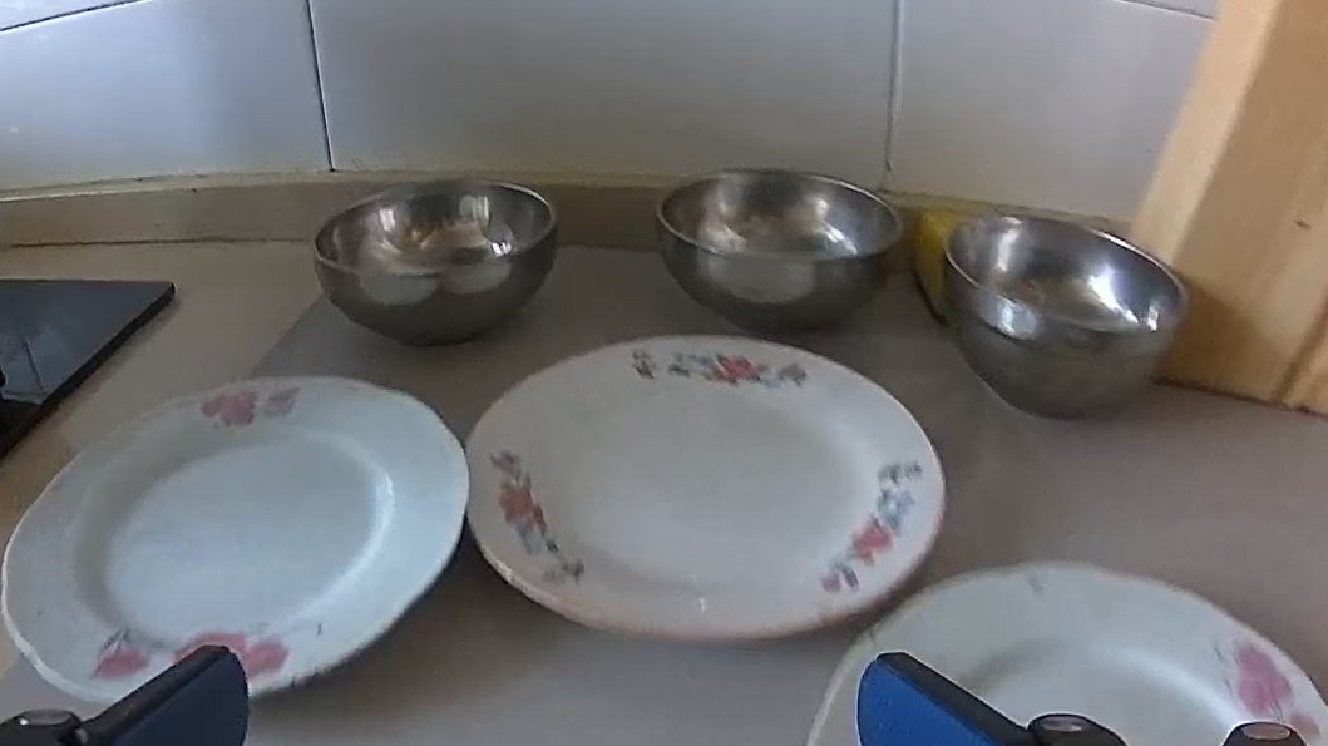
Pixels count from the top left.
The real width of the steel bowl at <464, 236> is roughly 10cm.
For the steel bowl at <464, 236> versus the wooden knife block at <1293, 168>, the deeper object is the steel bowl.
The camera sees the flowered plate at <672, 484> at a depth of 33cm.
